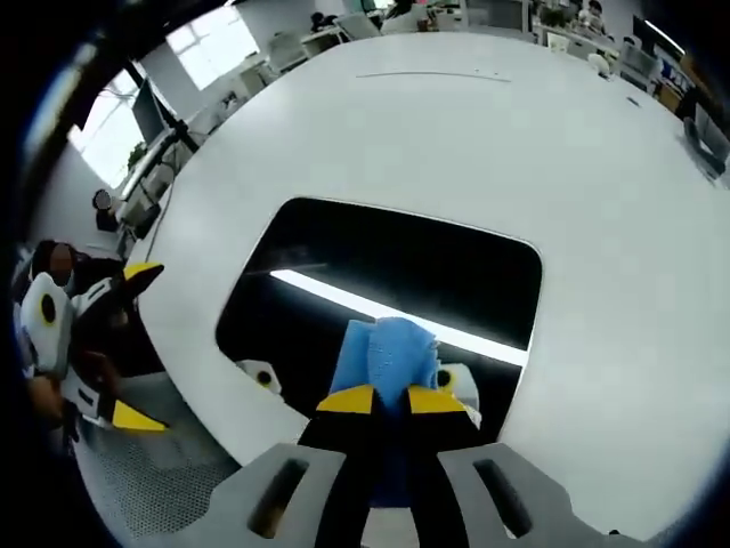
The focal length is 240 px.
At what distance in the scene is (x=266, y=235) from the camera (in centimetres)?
20.8

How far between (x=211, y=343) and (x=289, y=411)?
108 millimetres

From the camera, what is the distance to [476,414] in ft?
0.363

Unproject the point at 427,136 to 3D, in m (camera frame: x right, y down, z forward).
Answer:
(0.053, -0.151, 0.220)

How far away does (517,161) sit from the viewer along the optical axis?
18.0 cm

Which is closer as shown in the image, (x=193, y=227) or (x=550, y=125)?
(x=550, y=125)

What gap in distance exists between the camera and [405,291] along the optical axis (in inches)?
5.98

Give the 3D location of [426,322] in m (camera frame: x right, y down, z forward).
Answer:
(0.029, 0.026, 0.141)

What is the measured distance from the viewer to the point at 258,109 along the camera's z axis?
0.446 metres

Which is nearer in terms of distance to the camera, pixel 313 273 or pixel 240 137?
pixel 313 273

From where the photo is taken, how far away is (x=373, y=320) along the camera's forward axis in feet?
0.491

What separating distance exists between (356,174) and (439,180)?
0.264ft

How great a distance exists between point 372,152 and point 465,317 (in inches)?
7.46

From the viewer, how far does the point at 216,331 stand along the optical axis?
180 millimetres

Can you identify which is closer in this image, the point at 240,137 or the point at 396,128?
the point at 396,128

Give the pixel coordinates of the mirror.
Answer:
[342, 246]

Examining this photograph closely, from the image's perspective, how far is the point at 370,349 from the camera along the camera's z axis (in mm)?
113

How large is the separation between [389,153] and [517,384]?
8.91 inches
